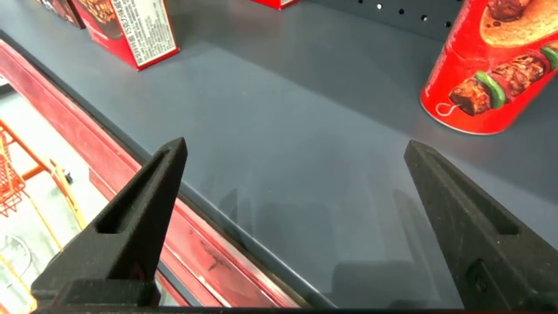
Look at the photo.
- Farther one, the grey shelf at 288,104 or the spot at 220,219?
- The grey shelf at 288,104.
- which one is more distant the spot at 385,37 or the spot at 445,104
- The spot at 385,37.
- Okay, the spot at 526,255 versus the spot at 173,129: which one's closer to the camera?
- The spot at 526,255.
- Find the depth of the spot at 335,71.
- 27.4 cm.
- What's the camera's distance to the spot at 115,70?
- 28.7 cm.
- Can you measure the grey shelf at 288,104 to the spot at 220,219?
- 11.6 cm.
